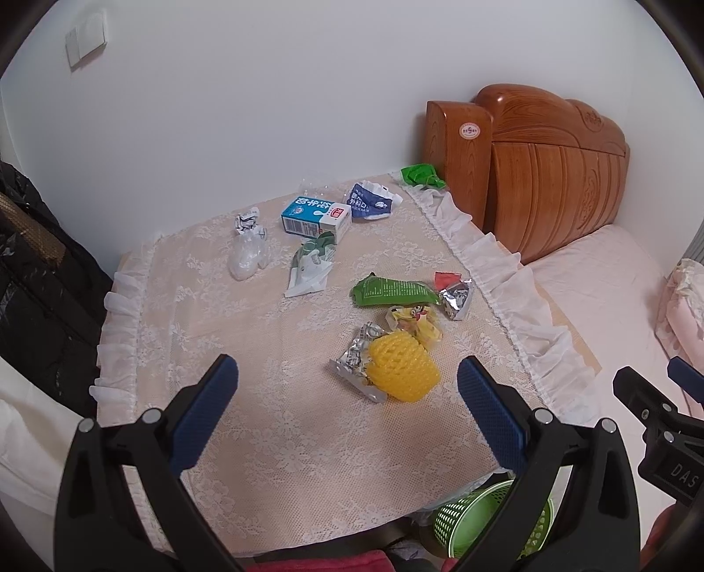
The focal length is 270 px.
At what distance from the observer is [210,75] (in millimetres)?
316

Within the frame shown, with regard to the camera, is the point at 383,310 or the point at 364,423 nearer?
the point at 364,423

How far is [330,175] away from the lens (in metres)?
0.559

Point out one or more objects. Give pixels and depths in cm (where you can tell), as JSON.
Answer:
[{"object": "green scrap", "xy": [419, 174], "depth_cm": 53.2}, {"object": "blue-white carton", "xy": [315, 216], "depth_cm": 43.1}, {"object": "black jacket", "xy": [39, 273]}, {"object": "yellow foam net", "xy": [403, 367]}, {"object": "red-silver wrapper", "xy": [455, 292], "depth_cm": 32.6}, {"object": "green packet", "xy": [393, 292], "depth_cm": 33.6}]

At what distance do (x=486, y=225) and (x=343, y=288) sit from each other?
0.457m

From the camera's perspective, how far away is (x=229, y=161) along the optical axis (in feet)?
1.498

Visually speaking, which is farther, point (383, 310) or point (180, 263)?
point (180, 263)

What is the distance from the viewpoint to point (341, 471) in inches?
8.92

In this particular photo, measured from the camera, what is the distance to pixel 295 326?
0.348 meters

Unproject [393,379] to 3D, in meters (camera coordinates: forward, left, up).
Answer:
(0.229, -0.042, -0.083)

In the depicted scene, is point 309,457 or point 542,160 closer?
point 309,457

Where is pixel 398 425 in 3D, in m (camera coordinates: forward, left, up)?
(0.255, -0.054, -0.145)

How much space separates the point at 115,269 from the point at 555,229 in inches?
51.78

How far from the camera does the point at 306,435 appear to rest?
0.254 meters

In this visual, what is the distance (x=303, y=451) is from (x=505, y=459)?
0.769 ft

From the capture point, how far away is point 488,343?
30.3 centimetres

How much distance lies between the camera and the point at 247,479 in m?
0.220

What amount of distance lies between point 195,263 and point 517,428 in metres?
0.503
